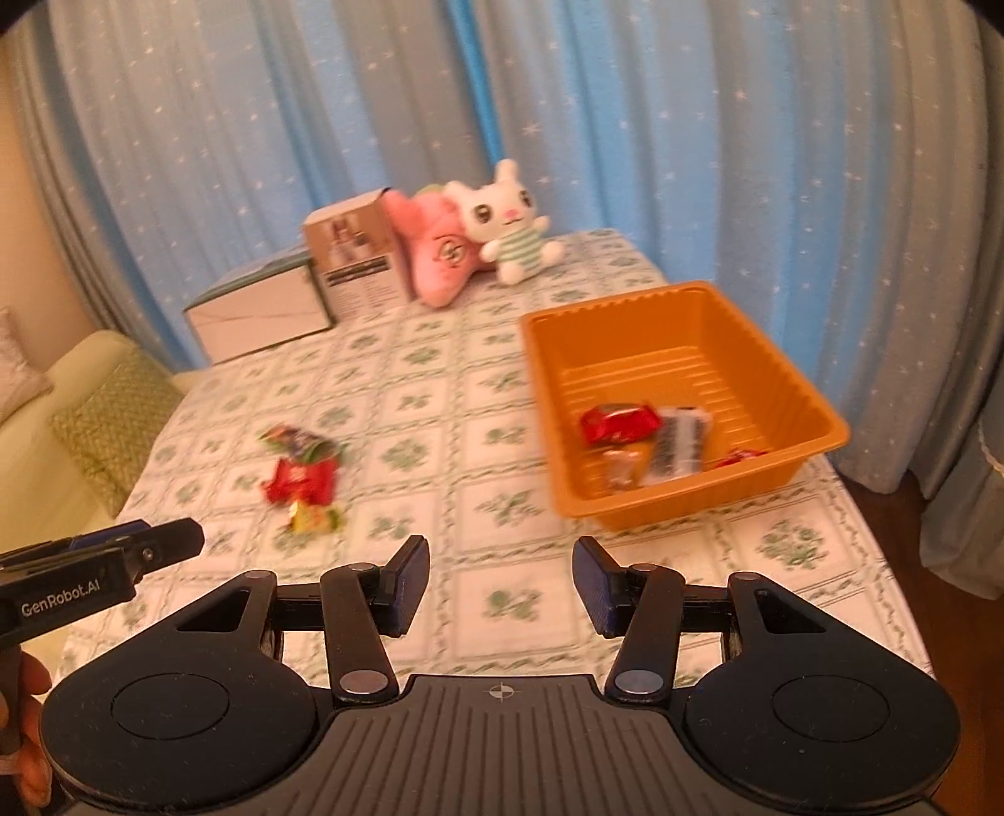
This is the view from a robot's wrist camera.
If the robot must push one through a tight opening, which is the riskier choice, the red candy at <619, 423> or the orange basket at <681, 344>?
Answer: The orange basket
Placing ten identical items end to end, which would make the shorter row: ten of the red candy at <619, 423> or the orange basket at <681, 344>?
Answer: The red candy
